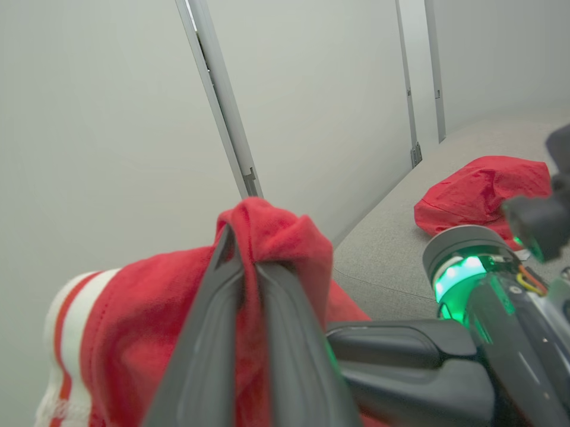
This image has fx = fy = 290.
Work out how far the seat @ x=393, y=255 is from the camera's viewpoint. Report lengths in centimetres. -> 52 centimetres from the camera.
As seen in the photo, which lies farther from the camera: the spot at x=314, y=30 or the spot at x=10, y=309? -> My answer is the spot at x=314, y=30.
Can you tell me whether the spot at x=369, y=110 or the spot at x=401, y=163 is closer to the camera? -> The spot at x=369, y=110, I think.
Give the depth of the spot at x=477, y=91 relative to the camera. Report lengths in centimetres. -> 130 centimetres.
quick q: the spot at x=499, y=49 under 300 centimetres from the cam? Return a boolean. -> true
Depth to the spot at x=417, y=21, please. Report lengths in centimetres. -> Roughly 133 centimetres.
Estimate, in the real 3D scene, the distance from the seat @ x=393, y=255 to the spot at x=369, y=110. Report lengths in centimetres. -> 87 centimetres or so.
